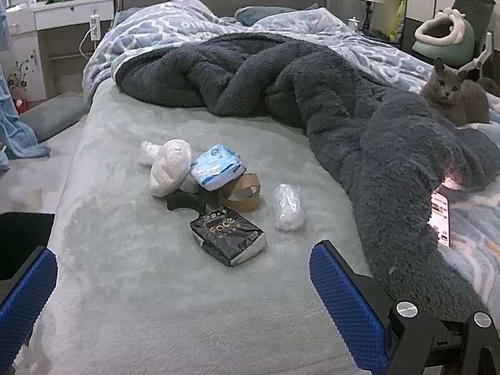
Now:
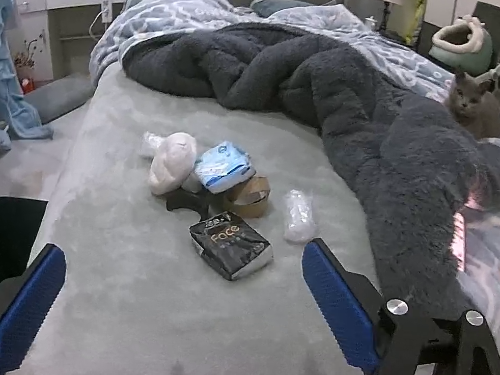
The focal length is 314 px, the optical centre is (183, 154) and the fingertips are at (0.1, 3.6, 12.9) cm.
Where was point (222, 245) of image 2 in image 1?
[220, 236]
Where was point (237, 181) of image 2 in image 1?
[229, 178]
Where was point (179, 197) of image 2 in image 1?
[178, 198]
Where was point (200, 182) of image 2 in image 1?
[197, 182]
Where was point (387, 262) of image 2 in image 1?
[371, 240]
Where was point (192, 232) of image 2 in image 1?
[192, 227]
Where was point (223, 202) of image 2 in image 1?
[218, 199]
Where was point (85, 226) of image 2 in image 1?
[93, 230]
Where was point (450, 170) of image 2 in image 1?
[423, 153]
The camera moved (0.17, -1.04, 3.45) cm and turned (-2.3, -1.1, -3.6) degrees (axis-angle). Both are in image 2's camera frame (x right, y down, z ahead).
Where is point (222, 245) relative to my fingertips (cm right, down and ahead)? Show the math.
In image 1: (220, 236)
Lens distortion: small
With the camera's turn undone = (220, 236) rotated by (2.3, 1.1, 3.6) degrees = (221, 225)
Disparity in y = 225 − 245 = -20 px
Pixels from centre = 225 − 154 = 71 px
Depth = (focal length × move down − pixels from centre × move ahead) / disparity = (314 × (-1.04) − 71 × 3.45) / (-20) = (-326.56 − 244.95) / (-20) = -571.51 / (-20) = 28.6 cm
Right of the camera ≈ 3.7 cm
Down from the camera ≈ 8.6 cm
Offset = (right, down, depth) − fingertips = (3.7, 8.6, 28.6) − (0.1, 3.6, 12.9) = (3.6, 5.0, 15.7) cm
Would the fingertips close on that exact spot? no
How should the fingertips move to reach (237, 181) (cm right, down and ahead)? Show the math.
In image 1: (229, 178)
Lens distortion: too large to triangulate
Depth ≈ 31.8 cm
Right of the camera = (x − centre x) × depth / focal length = (237 − 183) × 31.8 / 314 = 5.5 cm
Down from the camera = (y − centre y) × depth / focal length = (181 − 154) × 31.8 / 314 = 2.7 cm
Offset = (right, down, depth) − fingertips = (5.5, 2.7, 31.8) − (0.1, 3.6, 12.9) = (5.4, -0.9, 18.9) cm
Would the fingertips close on that exact spot? no
